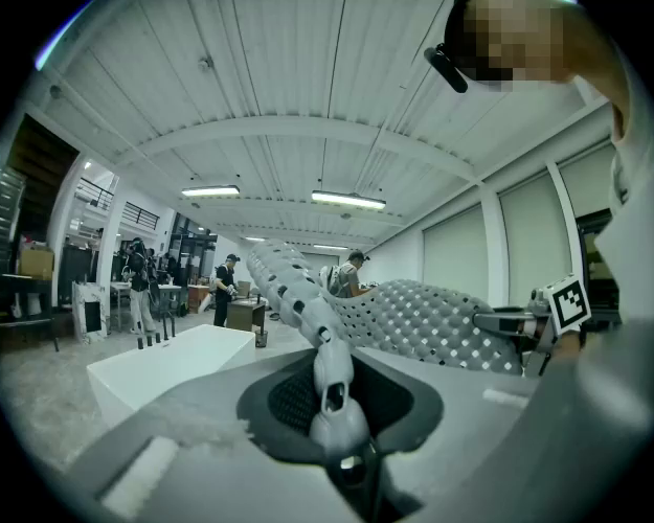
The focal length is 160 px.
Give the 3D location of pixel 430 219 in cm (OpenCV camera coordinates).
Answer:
(192.9, -81.5, 262.3)

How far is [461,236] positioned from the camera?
2072 mm

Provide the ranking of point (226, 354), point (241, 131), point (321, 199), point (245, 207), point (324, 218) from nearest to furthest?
point (226, 354), point (241, 131), point (321, 199), point (245, 207), point (324, 218)

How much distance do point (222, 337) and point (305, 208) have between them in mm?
2569

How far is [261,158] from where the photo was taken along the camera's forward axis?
1914 millimetres

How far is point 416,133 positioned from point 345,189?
140.5cm

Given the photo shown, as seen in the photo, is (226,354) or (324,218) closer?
(226,354)

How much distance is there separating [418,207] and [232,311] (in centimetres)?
382.4

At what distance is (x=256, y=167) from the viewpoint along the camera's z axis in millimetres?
2093

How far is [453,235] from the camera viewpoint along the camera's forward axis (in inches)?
88.06

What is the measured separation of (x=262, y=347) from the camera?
251.9 centimetres

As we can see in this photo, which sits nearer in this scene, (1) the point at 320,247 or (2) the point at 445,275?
(2) the point at 445,275

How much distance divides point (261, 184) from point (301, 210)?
913 millimetres

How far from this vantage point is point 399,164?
5.917 feet

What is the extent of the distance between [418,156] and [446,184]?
3.194 ft

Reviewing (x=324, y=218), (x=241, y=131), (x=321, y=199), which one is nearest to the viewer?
(x=241, y=131)

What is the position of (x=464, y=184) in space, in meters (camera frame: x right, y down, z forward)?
(1.875, -1.094, 1.669)

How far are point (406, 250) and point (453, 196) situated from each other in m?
1.61

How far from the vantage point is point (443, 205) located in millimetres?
2295

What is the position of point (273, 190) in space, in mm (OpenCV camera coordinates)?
(-966, -1282, 2703)

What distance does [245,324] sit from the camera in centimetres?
242.9

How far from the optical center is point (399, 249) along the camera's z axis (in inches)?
141.72

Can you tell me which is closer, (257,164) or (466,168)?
(466,168)
